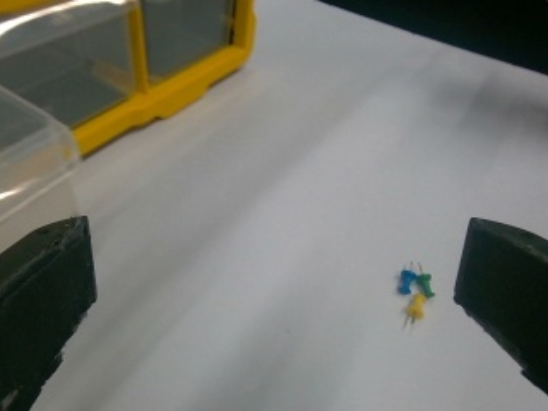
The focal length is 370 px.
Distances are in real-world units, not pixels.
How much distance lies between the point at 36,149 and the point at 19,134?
0.037 metres

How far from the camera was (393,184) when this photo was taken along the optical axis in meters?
0.297

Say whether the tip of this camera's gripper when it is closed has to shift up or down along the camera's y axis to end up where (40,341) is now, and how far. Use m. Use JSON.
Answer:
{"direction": "down", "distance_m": 0.017}

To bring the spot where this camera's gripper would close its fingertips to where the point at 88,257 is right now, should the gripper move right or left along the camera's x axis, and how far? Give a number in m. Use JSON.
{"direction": "left", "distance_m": 0.041}

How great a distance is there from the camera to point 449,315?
22.5 cm

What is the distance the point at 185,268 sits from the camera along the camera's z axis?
217 millimetres

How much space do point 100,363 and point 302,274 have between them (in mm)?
120

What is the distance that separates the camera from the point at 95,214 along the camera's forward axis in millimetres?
231

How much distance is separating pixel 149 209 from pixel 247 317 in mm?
98

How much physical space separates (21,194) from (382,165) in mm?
261

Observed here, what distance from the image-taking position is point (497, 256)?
84mm

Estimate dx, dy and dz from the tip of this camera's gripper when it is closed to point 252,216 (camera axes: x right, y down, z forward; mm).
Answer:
(-15, 0, 138)

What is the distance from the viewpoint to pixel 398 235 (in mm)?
262

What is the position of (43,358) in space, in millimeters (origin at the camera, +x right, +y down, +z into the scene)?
(-42, 28, 64)

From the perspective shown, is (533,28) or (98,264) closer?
(98,264)

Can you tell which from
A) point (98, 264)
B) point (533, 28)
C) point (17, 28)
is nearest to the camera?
point (17, 28)

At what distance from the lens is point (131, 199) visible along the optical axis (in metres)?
0.245

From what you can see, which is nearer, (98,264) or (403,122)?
(98,264)

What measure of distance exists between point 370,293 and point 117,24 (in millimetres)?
234

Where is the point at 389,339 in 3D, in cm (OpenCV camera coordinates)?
(6.3, 7.4, 20.9)

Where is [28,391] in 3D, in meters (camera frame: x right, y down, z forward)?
(-0.042, 0.032, 0.059)

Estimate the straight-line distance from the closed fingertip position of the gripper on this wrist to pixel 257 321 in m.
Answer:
0.105

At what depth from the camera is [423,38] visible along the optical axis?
1.655 feet

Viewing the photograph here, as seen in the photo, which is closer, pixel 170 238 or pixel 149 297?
pixel 149 297

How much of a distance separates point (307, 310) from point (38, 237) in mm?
164

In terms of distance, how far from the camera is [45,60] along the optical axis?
0.203 meters

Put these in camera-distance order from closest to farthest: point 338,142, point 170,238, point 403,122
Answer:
point 170,238 < point 338,142 < point 403,122
